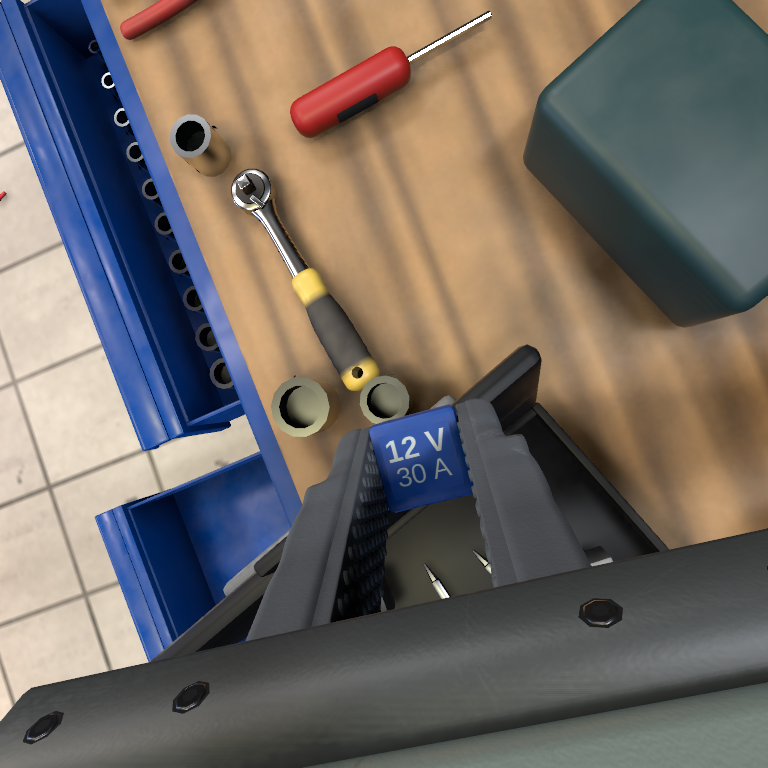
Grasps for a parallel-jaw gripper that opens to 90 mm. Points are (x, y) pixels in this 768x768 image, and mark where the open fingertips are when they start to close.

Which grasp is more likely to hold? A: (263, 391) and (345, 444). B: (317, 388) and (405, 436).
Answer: A

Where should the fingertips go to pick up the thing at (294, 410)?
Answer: [[307, 364], [314, 447]]

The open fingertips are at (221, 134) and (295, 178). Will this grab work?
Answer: No

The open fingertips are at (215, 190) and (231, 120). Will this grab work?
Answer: Yes

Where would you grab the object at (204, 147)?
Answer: [[185, 178], [230, 126]]

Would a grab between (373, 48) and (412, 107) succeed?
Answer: Yes

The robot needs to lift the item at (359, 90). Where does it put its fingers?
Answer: [[341, 56], [390, 130]]

